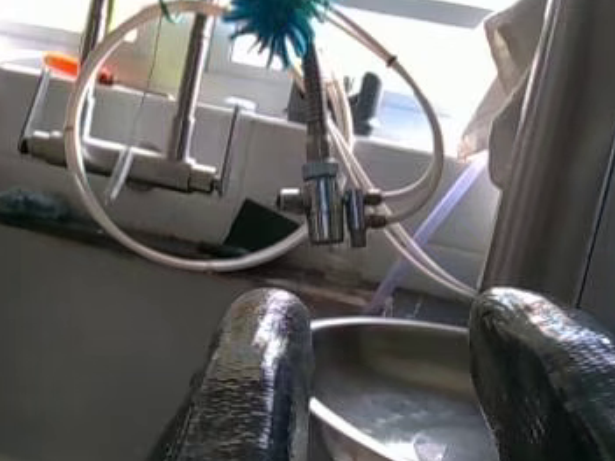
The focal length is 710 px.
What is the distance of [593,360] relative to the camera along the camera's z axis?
0.07m

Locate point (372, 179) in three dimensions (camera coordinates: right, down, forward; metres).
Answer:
(0.059, -0.046, 0.642)

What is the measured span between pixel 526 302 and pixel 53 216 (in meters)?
0.60

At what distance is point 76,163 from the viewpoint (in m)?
0.60

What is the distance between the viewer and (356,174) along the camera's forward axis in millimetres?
563

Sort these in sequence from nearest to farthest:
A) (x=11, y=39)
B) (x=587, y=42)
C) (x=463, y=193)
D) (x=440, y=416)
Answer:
(x=440, y=416) < (x=587, y=42) < (x=463, y=193) < (x=11, y=39)

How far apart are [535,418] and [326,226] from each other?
1.255 ft

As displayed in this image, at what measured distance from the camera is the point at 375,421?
0.27 metres

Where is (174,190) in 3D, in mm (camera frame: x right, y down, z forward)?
(-115, -35, 612)

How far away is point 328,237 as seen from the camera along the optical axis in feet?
1.50

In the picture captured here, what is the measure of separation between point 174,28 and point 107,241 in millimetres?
195

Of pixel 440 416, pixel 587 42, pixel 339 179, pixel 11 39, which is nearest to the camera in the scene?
pixel 440 416

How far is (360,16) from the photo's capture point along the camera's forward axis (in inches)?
25.77

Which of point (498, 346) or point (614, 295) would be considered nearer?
point (498, 346)

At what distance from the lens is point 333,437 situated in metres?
0.21

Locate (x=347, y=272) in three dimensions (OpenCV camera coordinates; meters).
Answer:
(0.035, 0.036, 0.607)

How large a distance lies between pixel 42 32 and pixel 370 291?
421 mm

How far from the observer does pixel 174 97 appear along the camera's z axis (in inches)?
26.16

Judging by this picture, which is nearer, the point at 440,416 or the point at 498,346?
the point at 498,346

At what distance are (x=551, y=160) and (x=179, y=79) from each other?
1.299ft

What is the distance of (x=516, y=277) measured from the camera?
0.37m

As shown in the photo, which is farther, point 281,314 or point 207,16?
point 207,16

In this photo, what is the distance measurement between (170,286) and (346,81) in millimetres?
253
